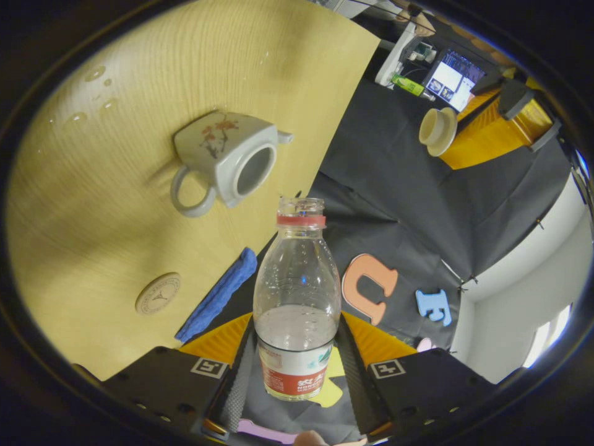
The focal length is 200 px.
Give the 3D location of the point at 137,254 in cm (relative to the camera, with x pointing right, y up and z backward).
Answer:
(-13.6, -2.9, -12.6)

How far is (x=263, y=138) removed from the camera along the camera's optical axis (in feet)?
0.33

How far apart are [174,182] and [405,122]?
106.4 cm

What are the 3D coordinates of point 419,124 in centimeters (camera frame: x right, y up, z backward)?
(63.9, 59.0, -76.9)

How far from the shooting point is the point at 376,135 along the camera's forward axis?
0.77 m

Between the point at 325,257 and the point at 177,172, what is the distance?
10.7cm

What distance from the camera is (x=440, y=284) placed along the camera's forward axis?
0.99 metres

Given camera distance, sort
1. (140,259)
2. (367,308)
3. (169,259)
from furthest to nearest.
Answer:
1. (367,308)
2. (169,259)
3. (140,259)

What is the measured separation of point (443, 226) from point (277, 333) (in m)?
1.17

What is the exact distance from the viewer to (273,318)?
100 mm

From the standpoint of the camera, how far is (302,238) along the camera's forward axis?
0.363 ft

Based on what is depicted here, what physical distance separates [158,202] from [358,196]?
1.02 meters

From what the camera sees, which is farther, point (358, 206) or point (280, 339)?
point (358, 206)

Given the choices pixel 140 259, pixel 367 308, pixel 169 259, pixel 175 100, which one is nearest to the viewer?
pixel 175 100

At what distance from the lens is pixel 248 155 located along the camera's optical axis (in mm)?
95

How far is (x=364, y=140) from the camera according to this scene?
2.616 feet

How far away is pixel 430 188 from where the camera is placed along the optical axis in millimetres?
787

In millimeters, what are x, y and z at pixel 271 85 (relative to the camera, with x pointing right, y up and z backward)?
(-24, 143, -140)

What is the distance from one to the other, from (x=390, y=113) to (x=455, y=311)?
1.51m

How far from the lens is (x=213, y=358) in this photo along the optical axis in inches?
2.64

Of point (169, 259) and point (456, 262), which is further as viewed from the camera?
point (456, 262)

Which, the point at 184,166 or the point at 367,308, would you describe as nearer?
the point at 184,166

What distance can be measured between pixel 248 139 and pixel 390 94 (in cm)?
109.0
